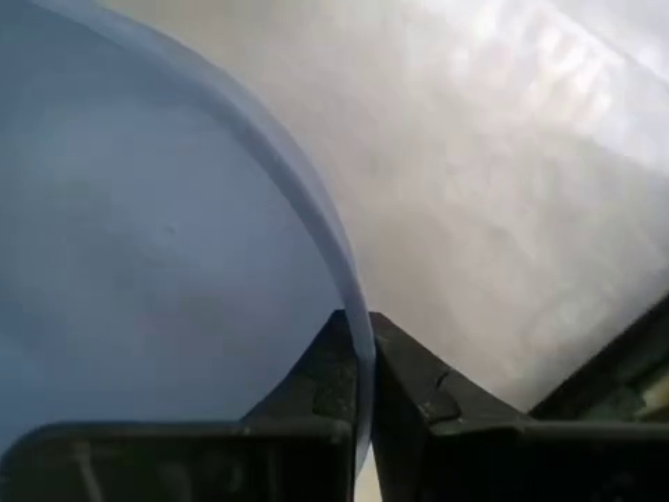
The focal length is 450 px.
the spot at (523,282) camera distance - 23.1 cm
sensor-to-spot at (183,322) distance - 13.6 cm
the spot at (428,172) distance from lens - 21.5 cm
camera depth of the spot at (429,386) - 6.9 cm
estimated depth of the spot at (142,399) - 14.2 cm
